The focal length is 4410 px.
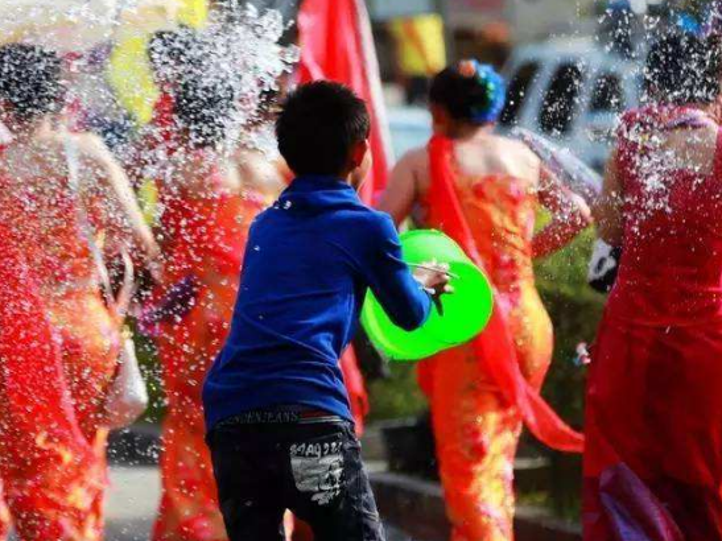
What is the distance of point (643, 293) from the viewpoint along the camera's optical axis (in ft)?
42.5

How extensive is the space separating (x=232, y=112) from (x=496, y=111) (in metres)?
0.89

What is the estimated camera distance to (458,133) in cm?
1491

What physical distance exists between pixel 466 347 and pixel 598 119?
50.0 ft

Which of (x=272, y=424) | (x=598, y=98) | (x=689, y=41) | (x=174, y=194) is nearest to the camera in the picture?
(x=272, y=424)

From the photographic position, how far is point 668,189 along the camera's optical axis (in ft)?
42.2

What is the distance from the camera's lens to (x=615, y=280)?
13407 mm

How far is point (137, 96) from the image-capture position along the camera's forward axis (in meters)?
14.7

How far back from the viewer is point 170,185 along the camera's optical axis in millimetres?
15715

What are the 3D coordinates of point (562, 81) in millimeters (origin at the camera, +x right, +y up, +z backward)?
(951, 893, -20830)

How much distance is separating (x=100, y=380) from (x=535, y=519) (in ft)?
14.3

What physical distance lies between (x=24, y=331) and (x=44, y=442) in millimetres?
364

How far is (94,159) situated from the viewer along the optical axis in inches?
547

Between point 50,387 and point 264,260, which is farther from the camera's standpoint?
point 50,387

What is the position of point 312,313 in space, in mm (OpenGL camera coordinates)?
(-111, -98, -10063)

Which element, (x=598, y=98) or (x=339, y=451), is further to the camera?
(x=598, y=98)

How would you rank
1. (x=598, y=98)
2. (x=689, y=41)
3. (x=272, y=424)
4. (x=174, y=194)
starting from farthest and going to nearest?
(x=598, y=98)
(x=174, y=194)
(x=689, y=41)
(x=272, y=424)

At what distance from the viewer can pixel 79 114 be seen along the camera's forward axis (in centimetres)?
1410

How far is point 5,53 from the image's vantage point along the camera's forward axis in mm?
13681

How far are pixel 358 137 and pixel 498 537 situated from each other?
165 inches

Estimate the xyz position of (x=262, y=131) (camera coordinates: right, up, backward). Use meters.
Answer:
(-0.35, 0.49, -15.66)

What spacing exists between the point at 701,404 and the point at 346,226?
9.62 ft

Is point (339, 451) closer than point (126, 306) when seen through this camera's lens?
Yes
